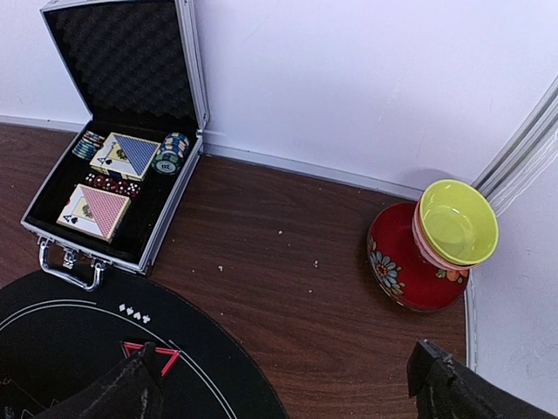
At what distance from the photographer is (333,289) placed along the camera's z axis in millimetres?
335

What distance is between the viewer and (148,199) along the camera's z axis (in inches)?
13.86

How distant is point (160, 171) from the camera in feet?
1.23

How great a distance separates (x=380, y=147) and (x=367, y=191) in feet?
0.22

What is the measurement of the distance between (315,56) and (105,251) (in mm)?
324

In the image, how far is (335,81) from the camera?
33.3cm

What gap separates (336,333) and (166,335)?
186mm

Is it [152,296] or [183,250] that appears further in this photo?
[183,250]

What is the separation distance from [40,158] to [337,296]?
20.38 inches

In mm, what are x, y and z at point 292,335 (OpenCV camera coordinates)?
(10, 139, 300)

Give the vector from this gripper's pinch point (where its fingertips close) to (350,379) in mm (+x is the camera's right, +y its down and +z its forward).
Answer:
(72, 132, 186)

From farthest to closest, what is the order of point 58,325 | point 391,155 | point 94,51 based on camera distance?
point 391,155, point 94,51, point 58,325

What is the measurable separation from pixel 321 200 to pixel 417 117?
6.80 inches

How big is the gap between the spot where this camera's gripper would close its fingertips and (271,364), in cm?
21.8

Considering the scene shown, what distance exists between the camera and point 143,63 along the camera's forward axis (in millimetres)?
307

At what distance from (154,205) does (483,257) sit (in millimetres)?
403

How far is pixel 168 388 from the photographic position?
248 mm

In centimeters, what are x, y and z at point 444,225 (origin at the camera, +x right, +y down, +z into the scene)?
(21.0, 2.4, 34.6)

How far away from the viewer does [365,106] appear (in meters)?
0.35

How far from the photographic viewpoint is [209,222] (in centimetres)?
36.3

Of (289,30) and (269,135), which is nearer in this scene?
(289,30)

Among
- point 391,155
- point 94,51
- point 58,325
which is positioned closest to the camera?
point 58,325

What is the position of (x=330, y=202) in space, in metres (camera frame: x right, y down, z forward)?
(0.065, -0.006, 0.402)

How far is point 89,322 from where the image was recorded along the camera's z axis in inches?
10.60

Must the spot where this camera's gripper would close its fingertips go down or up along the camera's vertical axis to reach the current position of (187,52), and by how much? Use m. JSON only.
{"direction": "up", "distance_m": 0.220}

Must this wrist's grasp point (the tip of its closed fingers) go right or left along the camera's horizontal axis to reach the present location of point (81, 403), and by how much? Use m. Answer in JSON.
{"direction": "left", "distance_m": 0.053}

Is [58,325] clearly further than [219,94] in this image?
No
